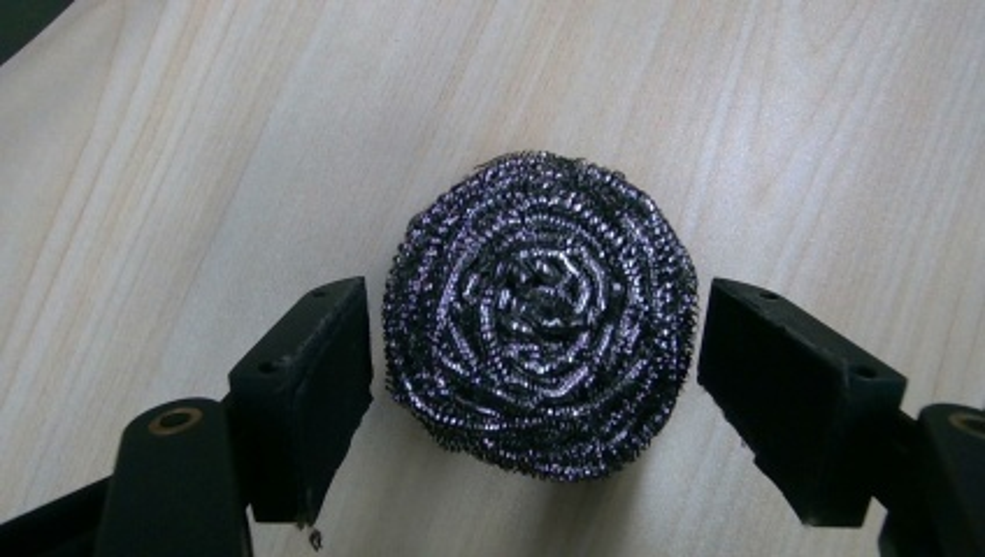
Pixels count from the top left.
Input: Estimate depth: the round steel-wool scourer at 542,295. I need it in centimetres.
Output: 8.3cm
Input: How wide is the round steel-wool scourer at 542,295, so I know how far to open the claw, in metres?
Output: 0.054m
